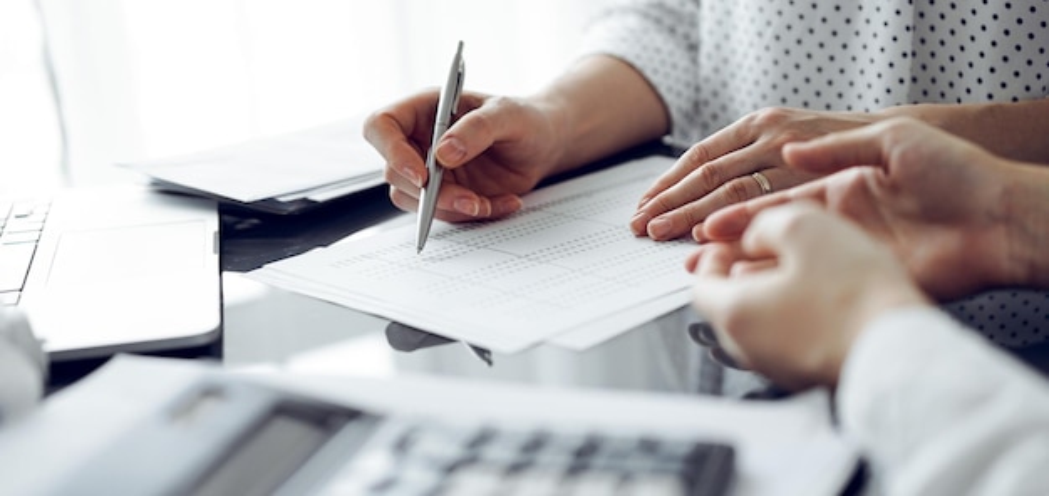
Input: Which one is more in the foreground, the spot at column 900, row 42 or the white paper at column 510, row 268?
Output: the white paper at column 510, row 268
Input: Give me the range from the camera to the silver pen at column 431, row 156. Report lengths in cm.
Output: 124.6 centimeters
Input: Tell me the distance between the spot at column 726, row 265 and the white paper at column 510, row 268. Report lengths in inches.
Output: 7.1 inches
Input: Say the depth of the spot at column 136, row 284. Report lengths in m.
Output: 1.122 meters
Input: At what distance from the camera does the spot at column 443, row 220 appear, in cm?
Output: 125.7 centimeters
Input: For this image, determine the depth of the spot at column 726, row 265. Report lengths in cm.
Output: 99.6 centimeters
